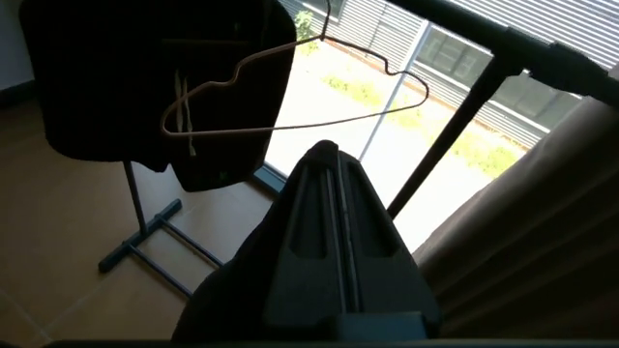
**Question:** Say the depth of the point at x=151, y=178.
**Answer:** 56.5 inches

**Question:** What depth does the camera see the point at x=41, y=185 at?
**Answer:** 53.1 inches

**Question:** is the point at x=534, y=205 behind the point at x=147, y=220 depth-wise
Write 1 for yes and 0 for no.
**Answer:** 0

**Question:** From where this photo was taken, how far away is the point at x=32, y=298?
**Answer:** 42.7 inches

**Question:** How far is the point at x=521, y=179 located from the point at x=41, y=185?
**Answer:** 69.5 inches

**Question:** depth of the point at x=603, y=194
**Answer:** 23.8 inches

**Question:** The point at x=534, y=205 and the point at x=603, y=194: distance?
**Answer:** 4.6 inches

